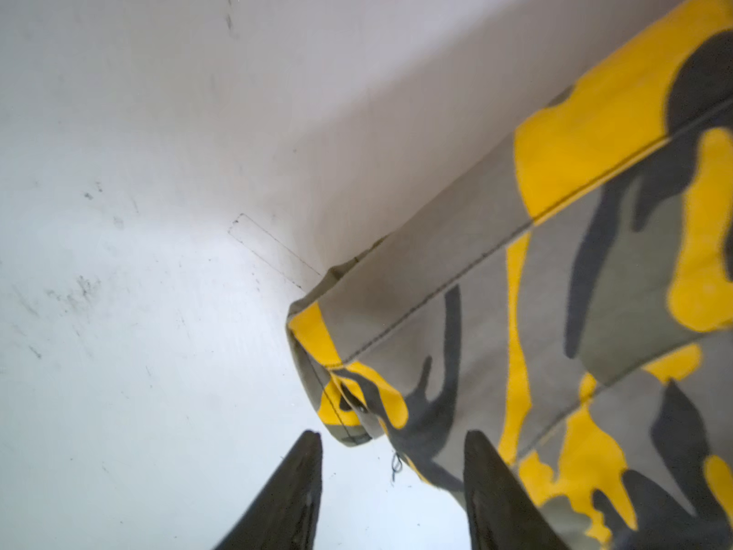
[INFO] nearer to lens (pixel [604, 519] / pixel [667, 184]): pixel [667, 184]
[INFO] range to pixel [698, 141]: 8.1 cm
[INFO] camera-to-pixel [236, 157] distance: 12.8 cm
[INFO] pixel [680, 350] z distance from camera: 10.9 cm
[INFO] depth of pixel [634, 494]: 13.0 cm
